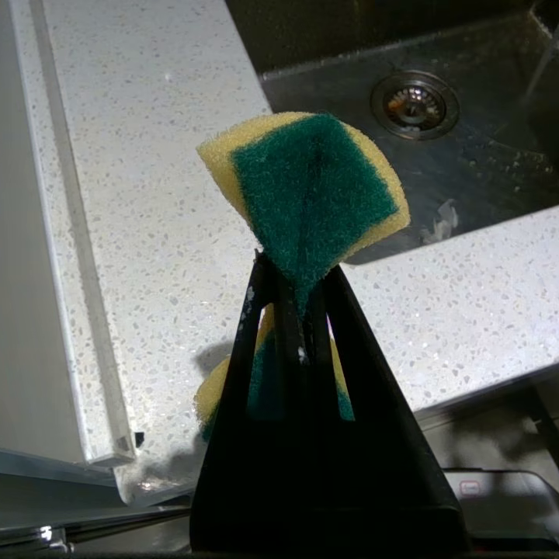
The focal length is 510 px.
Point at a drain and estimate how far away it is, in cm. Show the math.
Position in the image: (414, 102)
Edge pixels: (371, 105), (457, 105)
Size in pixels = 457 - 371 = 86 px
Real size ~ 11.1 cm
Depth = focal length * real size / size in pixels = 510 * 11.1 / 86 = 65.8 cm
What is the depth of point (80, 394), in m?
0.246
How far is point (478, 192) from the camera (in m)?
0.589
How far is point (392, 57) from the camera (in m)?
0.688
